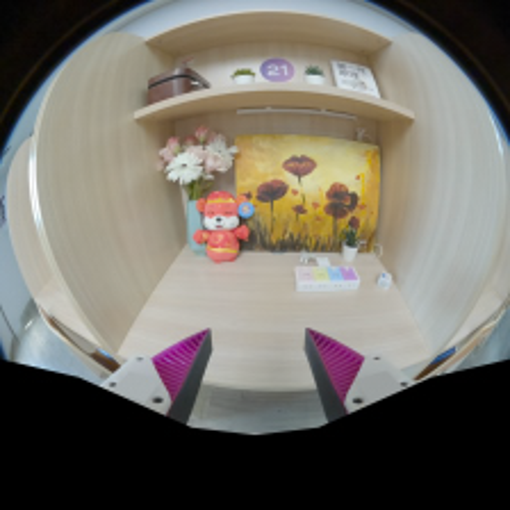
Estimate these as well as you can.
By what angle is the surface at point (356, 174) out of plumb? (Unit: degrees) 11°.
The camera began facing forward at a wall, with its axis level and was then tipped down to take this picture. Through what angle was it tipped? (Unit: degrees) 32°.
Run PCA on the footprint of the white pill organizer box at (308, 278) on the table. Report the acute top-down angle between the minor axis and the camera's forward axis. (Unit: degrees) 4°.
